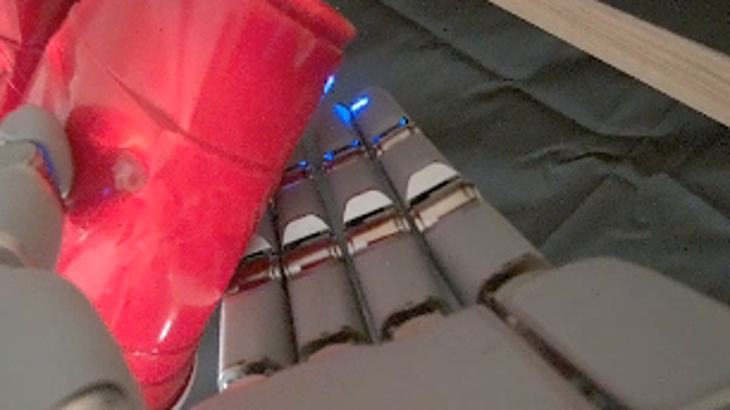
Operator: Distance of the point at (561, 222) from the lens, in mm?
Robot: 536
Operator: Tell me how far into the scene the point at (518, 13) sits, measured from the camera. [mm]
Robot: 546
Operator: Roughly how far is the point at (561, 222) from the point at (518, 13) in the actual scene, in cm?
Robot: 18.6
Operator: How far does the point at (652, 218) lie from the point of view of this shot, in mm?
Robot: 509
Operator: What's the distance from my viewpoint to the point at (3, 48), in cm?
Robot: 18.6
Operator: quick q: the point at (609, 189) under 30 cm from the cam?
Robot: No
